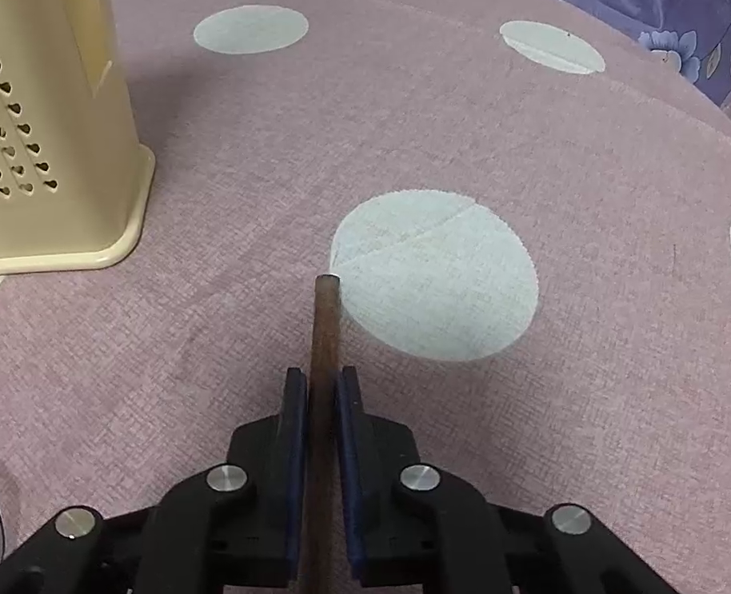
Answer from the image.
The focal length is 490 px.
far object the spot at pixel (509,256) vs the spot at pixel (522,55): spot at pixel (522,55)
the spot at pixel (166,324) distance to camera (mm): 141
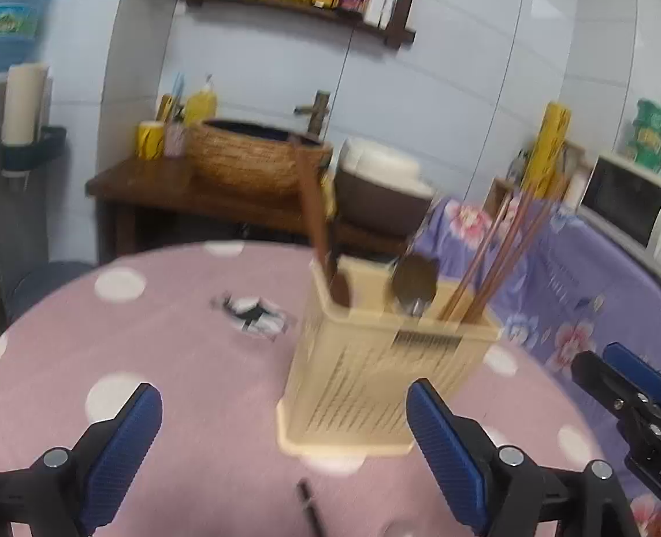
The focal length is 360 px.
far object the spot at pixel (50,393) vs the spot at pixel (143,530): spot at pixel (50,393)
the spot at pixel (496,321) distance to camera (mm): 258
